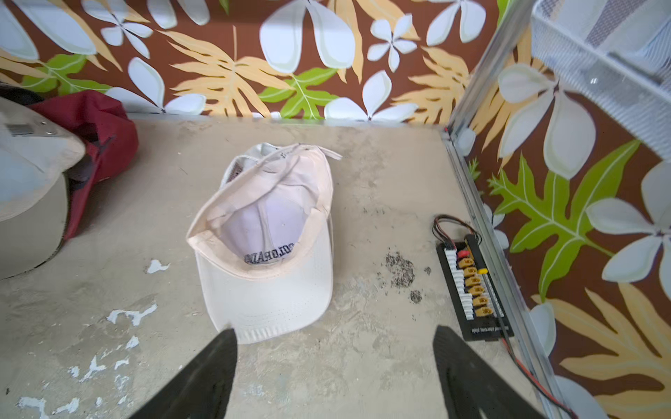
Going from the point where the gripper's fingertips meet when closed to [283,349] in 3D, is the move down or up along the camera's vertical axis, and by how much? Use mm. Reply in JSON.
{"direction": "down", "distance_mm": 128}

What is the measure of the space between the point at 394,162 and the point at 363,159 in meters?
0.067

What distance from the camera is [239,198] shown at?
0.368 m

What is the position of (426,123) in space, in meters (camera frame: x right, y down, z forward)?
(0.245, -0.212, 0.620)

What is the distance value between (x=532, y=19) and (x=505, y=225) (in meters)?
0.340

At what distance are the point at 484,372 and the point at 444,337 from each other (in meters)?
0.018

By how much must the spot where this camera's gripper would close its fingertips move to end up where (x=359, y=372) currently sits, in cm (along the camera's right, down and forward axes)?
(3.4, 15.2, 21.8)

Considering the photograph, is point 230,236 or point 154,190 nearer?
point 230,236

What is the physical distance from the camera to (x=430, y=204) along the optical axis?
46.1cm

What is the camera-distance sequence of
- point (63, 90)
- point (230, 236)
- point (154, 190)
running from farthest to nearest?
point (63, 90)
point (154, 190)
point (230, 236)

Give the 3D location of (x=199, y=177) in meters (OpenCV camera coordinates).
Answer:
(-0.262, -0.058, 0.457)

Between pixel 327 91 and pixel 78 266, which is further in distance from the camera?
pixel 327 91

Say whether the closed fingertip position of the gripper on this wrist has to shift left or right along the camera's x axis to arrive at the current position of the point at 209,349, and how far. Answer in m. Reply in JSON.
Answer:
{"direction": "left", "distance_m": 0.043}

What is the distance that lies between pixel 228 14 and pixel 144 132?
0.961 ft

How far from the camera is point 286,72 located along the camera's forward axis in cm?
50.5

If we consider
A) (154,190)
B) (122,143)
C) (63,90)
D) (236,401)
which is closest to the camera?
(236,401)

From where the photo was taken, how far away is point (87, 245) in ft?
1.225

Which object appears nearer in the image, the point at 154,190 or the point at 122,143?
the point at 122,143

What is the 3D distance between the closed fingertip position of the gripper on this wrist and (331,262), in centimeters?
23.6

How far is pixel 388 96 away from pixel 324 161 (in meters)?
0.291

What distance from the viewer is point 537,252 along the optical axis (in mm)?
396

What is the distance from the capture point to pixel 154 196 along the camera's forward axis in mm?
427

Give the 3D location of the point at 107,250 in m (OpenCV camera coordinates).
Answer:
(-0.359, 0.061, 0.372)

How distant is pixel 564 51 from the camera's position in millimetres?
229

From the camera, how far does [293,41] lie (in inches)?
18.04

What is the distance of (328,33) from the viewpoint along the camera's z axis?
45.0 cm

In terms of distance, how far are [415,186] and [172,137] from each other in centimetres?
52.8
